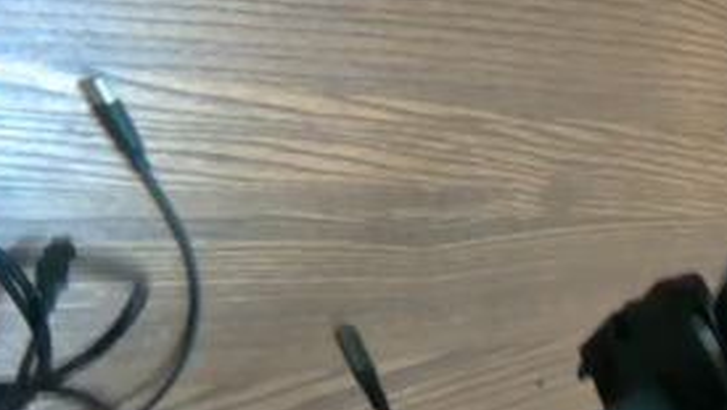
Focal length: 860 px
The distance from the camera to pixel column 33, row 376 is 441mm.
Pixel column 709, row 403 and pixel column 114, row 273 sit about 330mm from each other.
When pixel column 397, row 371 and pixel column 114, row 273 are compared by camera distance, the farther is pixel column 397, row 371.
The distance between the lens and pixel column 701, row 104 is 728mm.
Pixel column 709, row 403 sits 205mm from the camera.
